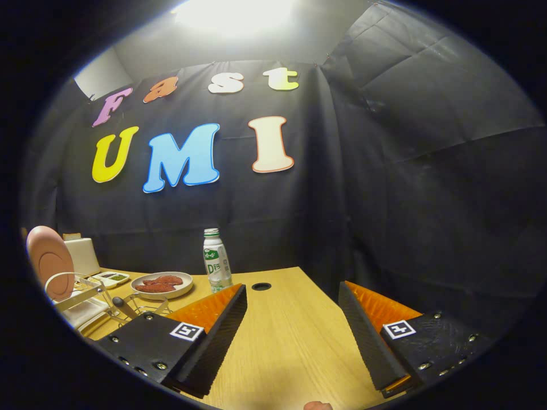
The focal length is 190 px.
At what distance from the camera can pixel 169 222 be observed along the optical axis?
634mm

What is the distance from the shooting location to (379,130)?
534mm

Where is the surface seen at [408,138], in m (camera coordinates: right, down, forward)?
(0.399, -0.241, 0.425)

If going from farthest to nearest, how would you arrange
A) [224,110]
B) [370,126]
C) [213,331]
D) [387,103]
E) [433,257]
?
1. [224,110]
2. [370,126]
3. [387,103]
4. [433,257]
5. [213,331]

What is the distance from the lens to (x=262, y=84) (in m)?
0.81

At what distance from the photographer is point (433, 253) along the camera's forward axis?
1.152 feet

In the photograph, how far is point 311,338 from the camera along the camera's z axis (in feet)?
0.69

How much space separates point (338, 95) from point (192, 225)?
92.6 centimetres

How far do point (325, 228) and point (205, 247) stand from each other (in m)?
0.48

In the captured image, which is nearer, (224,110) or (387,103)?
(387,103)

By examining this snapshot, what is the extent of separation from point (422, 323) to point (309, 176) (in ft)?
2.36

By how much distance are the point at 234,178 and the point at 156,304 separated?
55.6 centimetres

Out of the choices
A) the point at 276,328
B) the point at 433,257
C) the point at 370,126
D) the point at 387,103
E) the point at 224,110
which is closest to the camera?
the point at 276,328

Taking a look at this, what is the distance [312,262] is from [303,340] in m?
0.50

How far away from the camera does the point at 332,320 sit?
258 millimetres

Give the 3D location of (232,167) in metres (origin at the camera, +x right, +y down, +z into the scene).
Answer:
(-0.162, -0.167, 0.708)

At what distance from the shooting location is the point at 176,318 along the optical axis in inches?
3.10

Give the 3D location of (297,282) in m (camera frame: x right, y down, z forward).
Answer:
(0.065, 0.257, 0.491)

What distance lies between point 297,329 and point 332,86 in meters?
1.11

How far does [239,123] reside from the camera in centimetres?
74.7

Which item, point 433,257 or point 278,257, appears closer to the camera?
point 433,257

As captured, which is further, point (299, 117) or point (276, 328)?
point (299, 117)

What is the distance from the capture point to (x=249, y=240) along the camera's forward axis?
67.1cm
